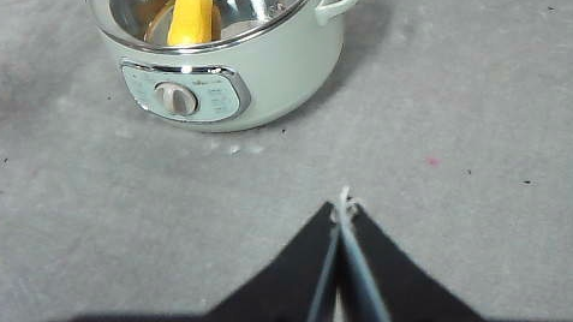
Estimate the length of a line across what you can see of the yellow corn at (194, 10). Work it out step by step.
Real span ≈ 4.6 cm
Endpoints: (173, 9), (215, 12)
Apparent span = √((215 - 173)² + (12 - 9)²) = 42 px
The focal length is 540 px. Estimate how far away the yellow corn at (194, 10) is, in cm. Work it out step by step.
Depth = focal length · real span / apparent span = 540 · 4.6 / 42 = 59.1 cm
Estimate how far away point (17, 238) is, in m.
0.518
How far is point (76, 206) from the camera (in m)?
0.535
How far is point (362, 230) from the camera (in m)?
0.112
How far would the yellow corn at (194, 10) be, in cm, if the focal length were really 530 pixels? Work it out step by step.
Depth = focal length · real span / apparent span = 530 · 4.6 / 42 = 58.0 cm
